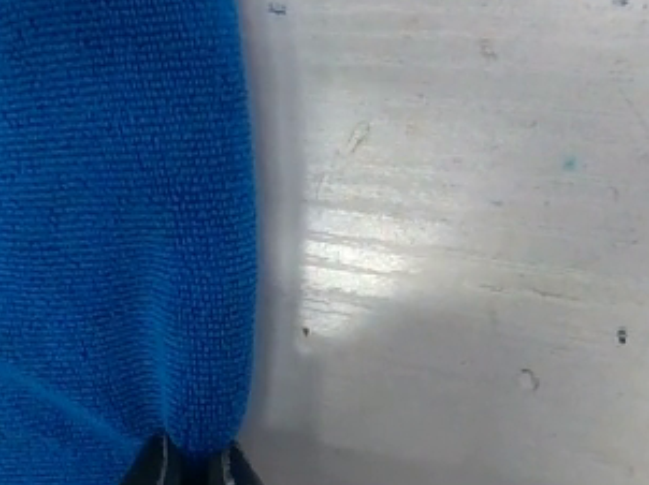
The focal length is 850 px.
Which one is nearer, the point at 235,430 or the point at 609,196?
the point at 609,196

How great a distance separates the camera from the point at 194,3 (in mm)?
126

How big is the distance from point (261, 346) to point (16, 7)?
0.217ft

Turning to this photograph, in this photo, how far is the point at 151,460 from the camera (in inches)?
4.93

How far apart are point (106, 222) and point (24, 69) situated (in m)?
0.027

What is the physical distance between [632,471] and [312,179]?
0.205 feet

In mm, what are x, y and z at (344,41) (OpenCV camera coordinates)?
(2, -28, 126)

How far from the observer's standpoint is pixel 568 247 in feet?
0.396

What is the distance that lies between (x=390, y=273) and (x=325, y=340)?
0.016 m

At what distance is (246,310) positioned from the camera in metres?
0.136

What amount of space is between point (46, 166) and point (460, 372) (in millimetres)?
74

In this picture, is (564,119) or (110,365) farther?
(110,365)

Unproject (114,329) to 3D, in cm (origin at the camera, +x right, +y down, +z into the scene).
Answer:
(-3.6, 1.5, 14.1)

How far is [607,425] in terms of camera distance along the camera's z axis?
0.405ft

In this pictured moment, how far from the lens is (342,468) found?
0.140 metres

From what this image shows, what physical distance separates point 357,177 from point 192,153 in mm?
25

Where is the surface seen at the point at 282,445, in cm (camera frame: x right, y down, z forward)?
(-0.7, 3.5, 14.3)

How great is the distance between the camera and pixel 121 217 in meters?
0.136

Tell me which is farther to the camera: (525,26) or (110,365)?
(110,365)

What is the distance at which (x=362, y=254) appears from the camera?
13.1cm

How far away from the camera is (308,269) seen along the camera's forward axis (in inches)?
5.32
